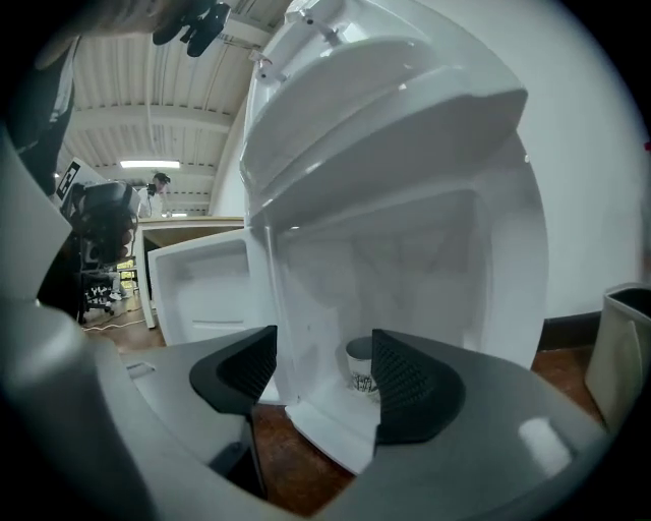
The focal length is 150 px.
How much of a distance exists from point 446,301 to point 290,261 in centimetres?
26.5

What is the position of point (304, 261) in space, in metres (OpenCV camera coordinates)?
(-0.033, 0.010, 0.259)

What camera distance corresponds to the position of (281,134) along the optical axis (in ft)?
0.313

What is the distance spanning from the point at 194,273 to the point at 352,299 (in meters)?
0.341

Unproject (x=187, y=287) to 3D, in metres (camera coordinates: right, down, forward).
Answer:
(-0.299, 0.070, 0.269)

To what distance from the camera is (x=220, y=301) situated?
267 millimetres

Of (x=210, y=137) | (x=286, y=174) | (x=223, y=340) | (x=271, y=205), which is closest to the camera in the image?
(x=223, y=340)

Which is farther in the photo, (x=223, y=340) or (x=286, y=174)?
(x=286, y=174)

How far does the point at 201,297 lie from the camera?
0.268 metres

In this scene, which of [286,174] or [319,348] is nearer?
[286,174]

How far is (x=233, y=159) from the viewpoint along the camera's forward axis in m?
1.864

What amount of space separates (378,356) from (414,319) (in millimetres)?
221

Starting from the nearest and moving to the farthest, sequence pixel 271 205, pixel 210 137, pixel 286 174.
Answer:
1. pixel 286 174
2. pixel 271 205
3. pixel 210 137

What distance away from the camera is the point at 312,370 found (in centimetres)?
25.0

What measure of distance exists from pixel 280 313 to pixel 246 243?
124 millimetres

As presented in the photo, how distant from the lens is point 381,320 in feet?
0.957

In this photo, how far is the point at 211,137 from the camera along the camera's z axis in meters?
2.098

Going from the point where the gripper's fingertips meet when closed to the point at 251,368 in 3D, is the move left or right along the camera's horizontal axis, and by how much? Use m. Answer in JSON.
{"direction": "left", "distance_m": 0.029}

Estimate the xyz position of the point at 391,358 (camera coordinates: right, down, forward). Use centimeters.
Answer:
(3.4, 5.2, 6.6)

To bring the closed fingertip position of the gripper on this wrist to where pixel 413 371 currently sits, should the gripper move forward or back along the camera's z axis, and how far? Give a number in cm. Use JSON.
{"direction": "back", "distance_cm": 5.6}

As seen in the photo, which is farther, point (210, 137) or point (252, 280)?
point (210, 137)

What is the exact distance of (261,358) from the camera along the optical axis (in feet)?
0.233

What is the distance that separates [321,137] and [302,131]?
0.052ft

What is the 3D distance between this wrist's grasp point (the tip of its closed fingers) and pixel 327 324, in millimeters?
185

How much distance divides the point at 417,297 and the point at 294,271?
21.9 cm

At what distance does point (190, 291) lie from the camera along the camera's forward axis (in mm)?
269

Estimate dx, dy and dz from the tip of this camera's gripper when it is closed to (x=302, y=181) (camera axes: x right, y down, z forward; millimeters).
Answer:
(-10, -111, 7)
